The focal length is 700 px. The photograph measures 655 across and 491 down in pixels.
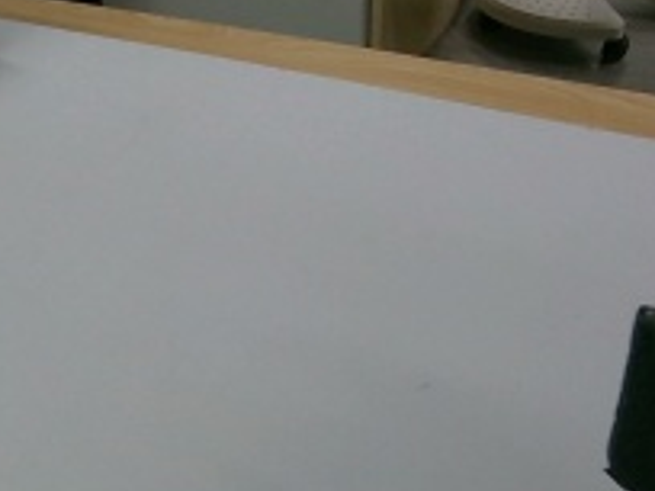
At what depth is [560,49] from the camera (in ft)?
6.195

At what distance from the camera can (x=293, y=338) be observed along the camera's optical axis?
0.292 metres

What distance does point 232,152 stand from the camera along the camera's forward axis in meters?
0.406

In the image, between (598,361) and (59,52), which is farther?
(59,52)

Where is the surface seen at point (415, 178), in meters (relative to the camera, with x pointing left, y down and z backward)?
(-0.045, -0.035, -0.384)

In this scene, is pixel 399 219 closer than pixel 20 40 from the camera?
Yes

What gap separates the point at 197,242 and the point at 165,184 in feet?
0.190

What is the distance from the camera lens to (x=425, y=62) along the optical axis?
1.651 feet

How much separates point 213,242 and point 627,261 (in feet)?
0.613

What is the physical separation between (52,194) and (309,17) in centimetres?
131.5

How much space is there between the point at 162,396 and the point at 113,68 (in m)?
0.315

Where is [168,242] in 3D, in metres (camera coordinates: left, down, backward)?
(0.080, -0.002, -0.341)

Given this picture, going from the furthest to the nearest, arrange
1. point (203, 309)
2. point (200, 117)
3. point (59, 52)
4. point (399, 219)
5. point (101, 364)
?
point (59, 52), point (200, 117), point (399, 219), point (203, 309), point (101, 364)

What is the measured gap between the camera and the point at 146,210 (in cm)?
36.2

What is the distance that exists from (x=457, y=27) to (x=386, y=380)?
1.892 metres

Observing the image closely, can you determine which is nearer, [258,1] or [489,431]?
[489,431]

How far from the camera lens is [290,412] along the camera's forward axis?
26.2 cm

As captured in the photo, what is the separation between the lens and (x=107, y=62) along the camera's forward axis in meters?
0.510

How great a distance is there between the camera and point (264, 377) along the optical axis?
27.5 centimetres

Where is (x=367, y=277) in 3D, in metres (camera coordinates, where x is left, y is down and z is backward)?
(-0.017, 0.015, -0.322)

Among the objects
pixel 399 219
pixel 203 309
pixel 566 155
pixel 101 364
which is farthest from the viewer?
pixel 566 155

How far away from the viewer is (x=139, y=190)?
1.234 feet

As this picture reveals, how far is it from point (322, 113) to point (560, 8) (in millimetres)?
1572
